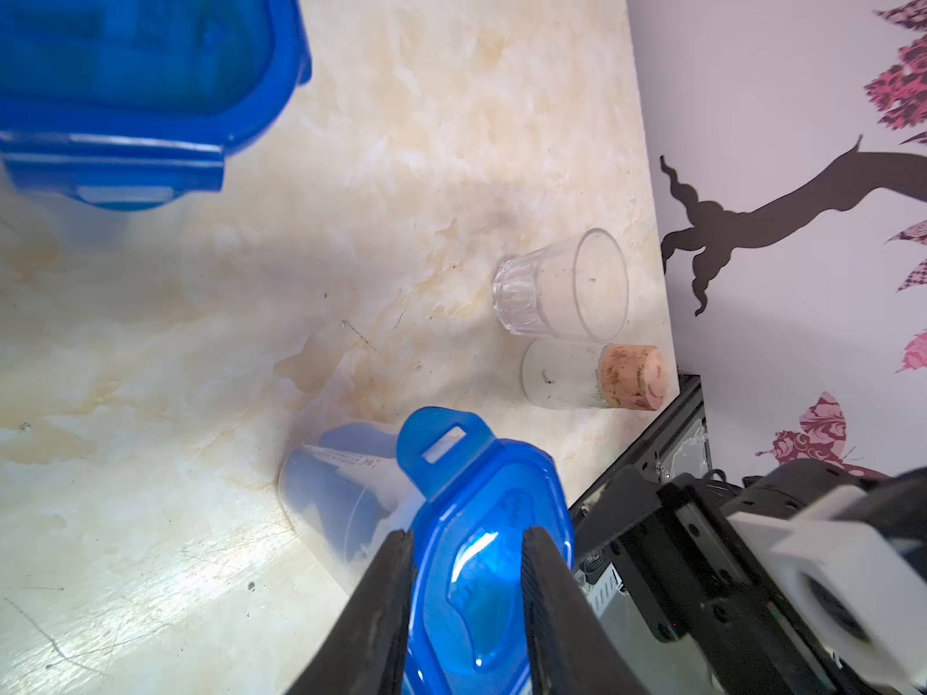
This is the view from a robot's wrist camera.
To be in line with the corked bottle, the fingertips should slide 9.3 cm to the right.
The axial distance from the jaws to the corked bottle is 22.0 cm.
